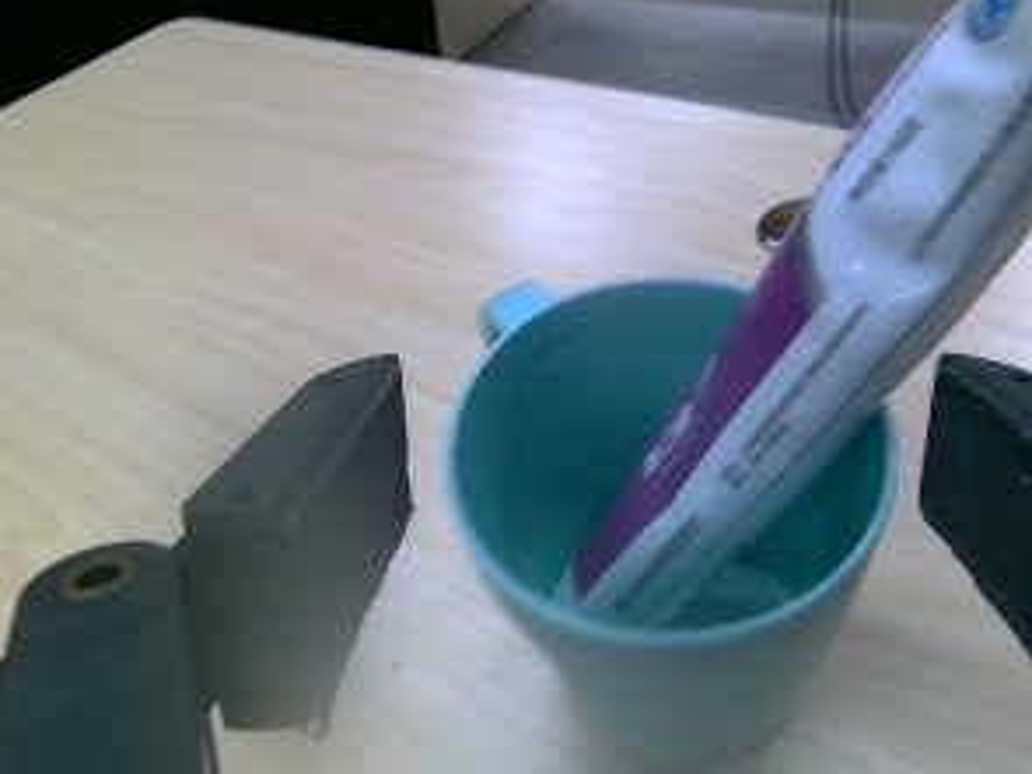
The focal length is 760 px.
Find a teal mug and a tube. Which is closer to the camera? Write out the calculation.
Teal mug: pixel (687, 688), depth: about 13.6 cm
Tube: pixel (949, 169), depth: about 11.1 cm
Compare the depths: 11.1 < 13.6
Answer: tube
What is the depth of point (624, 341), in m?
0.186
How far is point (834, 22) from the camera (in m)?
1.368
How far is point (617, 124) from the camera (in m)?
0.419
